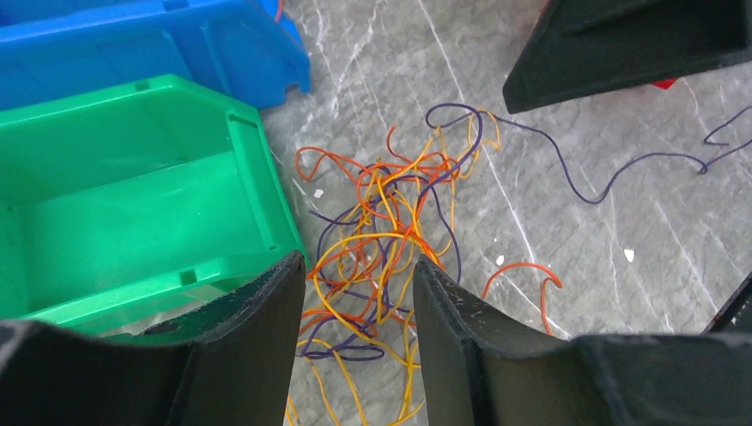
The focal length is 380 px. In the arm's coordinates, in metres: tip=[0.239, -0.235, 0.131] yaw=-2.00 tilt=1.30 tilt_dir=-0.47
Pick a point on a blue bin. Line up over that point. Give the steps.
Blue bin: at (82, 46)
Where the gripper would land: (344, 310)
Gap right in the picture ≈ -0.139 m
Gap up in the picture ≈ 0.106 m
Picture right, in the arm's axes = (cos(yaw), sin(yaw)) = (cos(-2.00), sin(-2.00)) = (-0.416, -0.909)
Picture up, in the arm's axes = (-sin(yaw), cos(yaw)) = (0.909, -0.416)
Move = gap right * picture right + gap up * picture up = -0.139 * (-0.416, -0.909) + 0.106 * (0.909, -0.416) = (0.154, 0.082) m
Target = tip + move = (0.239, -0.235) + (0.154, 0.082) = (0.393, -0.153) m
Length of the move = sqrt(0.154^2 + 0.082^2) = 0.174 m
Lined up before moving (within 0.02 m)? 0.174 >= 0.02, so no
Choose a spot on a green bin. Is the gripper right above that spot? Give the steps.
Green bin: at (147, 217)
Where the gripper would land: (344, 310)
Gap right in the picture ≈ -0.138 m
Gap up in the picture ≈ 0.058 m
Picture right, in the arm's axes = (cos(yaw), sin(yaw)) = (cos(-2.00), sin(-2.00)) = (-0.416, -0.909)
Picture up, in the arm's axes = (-sin(yaw), cos(yaw)) = (0.909, -0.416)
Move = gap right * picture right + gap up * picture up = -0.138 * (-0.416, -0.909) + 0.058 * (0.909, -0.416) = (0.110, 0.101) m
Target = tip + move = (0.239, -0.235) + (0.110, 0.101) = (0.349, -0.134) m
Length of the move = sqrt(0.110^2 + 0.101^2) = 0.149 m
Lined up (within 0.02 m)? 0.149 >= 0.02, so no
